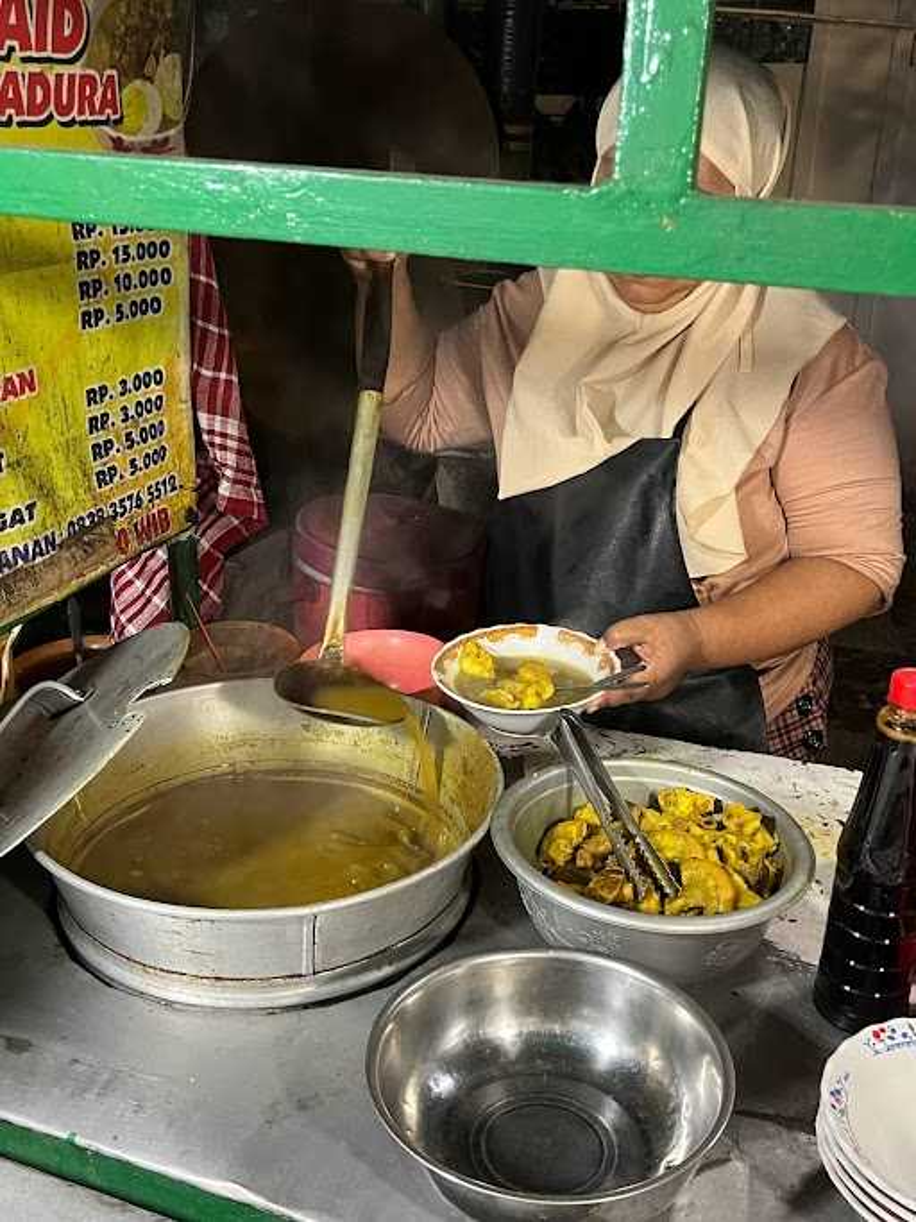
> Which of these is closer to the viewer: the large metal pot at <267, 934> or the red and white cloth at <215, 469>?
The large metal pot.
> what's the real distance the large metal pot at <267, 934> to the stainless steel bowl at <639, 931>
0.31 m.
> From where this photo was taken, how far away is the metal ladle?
1.89 m.
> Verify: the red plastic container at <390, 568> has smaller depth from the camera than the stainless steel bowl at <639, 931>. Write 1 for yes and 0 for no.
0
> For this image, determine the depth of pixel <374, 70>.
2.92 m.
